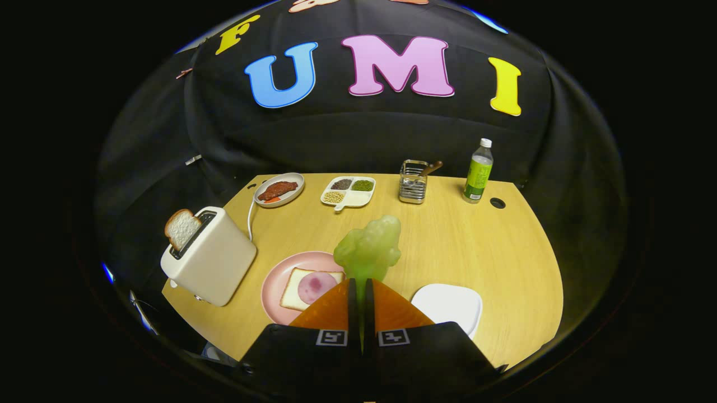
**Question:** Taking 400 millimetres as the threshold, is the spot at (334, 170) beyond it from the camera?
**Answer:** Yes

**Question:** So which is further, the spot at (370, 205) or the leafy greens? Write "null" for anything that's not in the picture.
**Answer:** Comparing the leafy greens and the spot at (370, 205), the more distant object is the spot at (370, 205).

